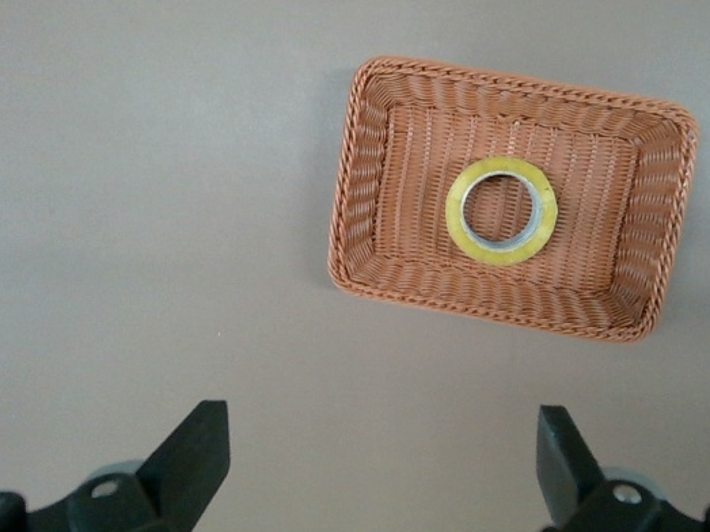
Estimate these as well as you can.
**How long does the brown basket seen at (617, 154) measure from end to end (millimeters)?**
approx. 340 mm

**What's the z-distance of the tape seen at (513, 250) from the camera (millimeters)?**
approx. 542 mm

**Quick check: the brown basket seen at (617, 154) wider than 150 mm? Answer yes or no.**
yes

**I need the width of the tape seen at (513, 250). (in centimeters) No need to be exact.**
approx. 11 cm

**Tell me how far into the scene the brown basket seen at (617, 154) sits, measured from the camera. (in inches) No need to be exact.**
approx. 22 in

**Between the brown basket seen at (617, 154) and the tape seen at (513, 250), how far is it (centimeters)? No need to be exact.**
approx. 16 cm

